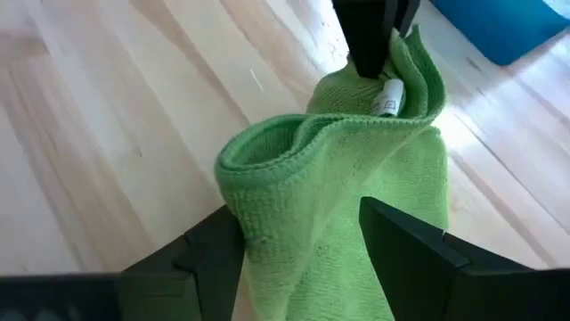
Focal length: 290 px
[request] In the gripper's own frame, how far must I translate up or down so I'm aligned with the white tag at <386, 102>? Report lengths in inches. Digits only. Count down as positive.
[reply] -1.4
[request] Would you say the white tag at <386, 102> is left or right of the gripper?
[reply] right
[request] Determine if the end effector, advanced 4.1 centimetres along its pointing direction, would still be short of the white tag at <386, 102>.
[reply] No.
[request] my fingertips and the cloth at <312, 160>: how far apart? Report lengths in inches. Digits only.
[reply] 1.0
